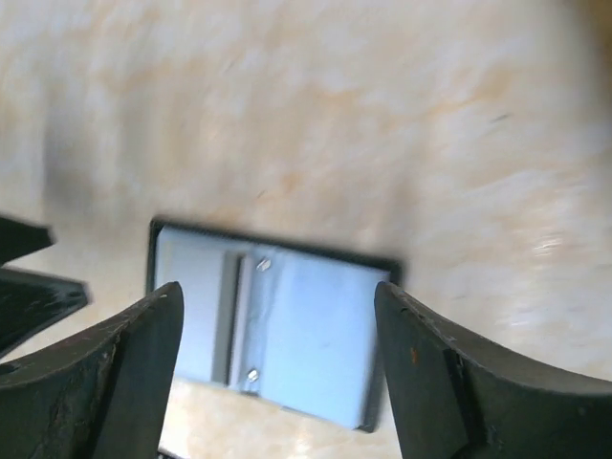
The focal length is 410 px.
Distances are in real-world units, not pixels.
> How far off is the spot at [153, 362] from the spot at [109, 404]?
about 2.8 cm
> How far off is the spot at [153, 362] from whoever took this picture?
about 11.1 cm
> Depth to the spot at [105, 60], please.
about 25.3 cm
